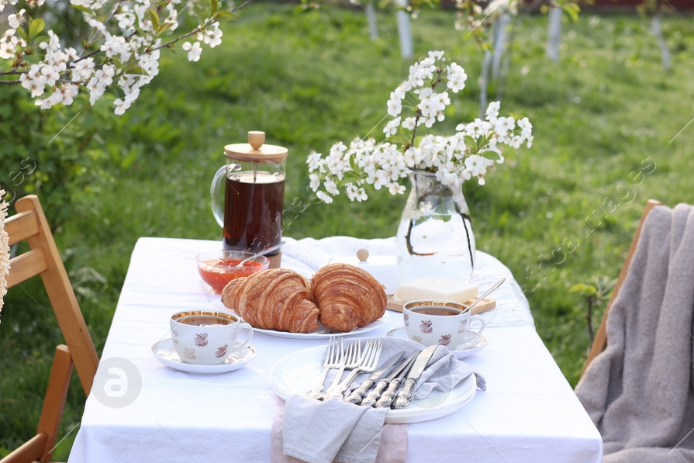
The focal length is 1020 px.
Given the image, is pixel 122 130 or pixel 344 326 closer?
pixel 344 326

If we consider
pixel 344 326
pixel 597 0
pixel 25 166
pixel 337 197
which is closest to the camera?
pixel 344 326

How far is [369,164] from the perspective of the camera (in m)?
2.15

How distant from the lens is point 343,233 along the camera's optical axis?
17.4ft

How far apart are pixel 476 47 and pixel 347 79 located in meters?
1.54

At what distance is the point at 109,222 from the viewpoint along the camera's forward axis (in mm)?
5243

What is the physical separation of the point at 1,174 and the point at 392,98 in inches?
95.6

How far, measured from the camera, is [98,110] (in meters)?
4.26

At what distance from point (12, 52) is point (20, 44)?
0.02 meters

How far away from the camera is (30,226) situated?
2296mm

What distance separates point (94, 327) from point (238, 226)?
197cm

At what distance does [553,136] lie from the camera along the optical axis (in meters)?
7.62

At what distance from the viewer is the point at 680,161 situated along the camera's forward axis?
7083 millimetres

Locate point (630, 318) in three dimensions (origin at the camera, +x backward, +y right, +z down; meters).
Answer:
(-2.90, 0.79, 0.24)

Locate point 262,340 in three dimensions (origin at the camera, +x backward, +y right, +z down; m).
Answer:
(-2.01, -0.17, 0.22)

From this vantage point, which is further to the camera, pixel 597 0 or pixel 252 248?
pixel 597 0

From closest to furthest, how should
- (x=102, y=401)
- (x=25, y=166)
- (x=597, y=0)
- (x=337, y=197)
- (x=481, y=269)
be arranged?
(x=102, y=401), (x=481, y=269), (x=25, y=166), (x=337, y=197), (x=597, y=0)

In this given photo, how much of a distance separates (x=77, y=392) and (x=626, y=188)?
3.92 meters

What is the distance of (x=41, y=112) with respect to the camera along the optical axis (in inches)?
165

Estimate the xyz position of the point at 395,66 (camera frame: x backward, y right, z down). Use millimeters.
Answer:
(-9994, 464, -1617)

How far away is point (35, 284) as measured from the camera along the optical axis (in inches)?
178

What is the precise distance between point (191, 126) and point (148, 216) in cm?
193
